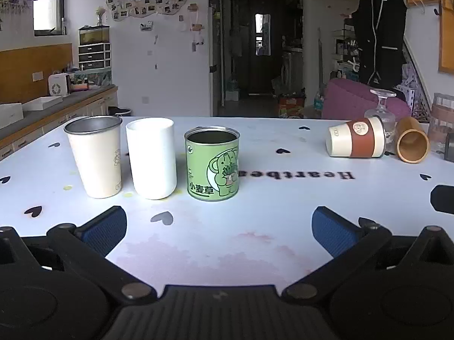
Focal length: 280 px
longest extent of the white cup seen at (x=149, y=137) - 10.5 cm
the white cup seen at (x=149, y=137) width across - 5.6 cm
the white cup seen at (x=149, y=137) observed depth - 31.8 cm
